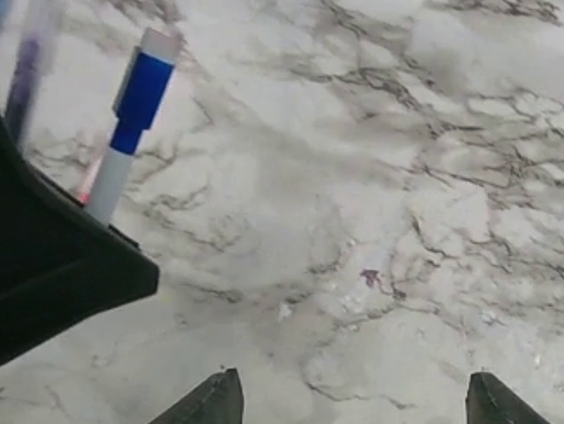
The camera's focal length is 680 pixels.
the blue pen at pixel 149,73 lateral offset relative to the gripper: 6.6 cm to the left
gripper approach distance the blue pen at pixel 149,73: 11.1 cm
